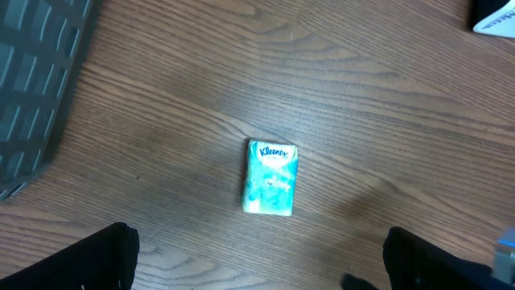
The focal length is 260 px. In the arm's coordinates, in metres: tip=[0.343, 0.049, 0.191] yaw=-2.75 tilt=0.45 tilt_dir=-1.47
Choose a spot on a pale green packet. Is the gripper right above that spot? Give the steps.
Pale green packet: at (272, 157)
Spot straight below the gripper: (232, 171)
Error right in the image ≈ 0.039 m
Error up in the image ≈ 0.018 m
Image right, in the arm's axes = (cos(yaw), sin(yaw)) = (cos(-2.75), sin(-2.75)) = (-0.924, -0.382)
Image up, in the arm's axes = (-sin(yaw), cos(yaw)) = (0.382, -0.924)
Move = error right · image right + error up · image up = 0.039 · (-0.924, -0.382) + 0.018 · (0.382, -0.924) = (-0.029, -0.032) m
Goal = tip + move = (0.343, 0.049) + (-0.029, -0.032) = (0.314, 0.017) m
Distance to move = √((-0.029)² + (-0.032)²) = 0.043 m
Lined up (within 0.02 m)? 0.043 ≥ 0.02, so no
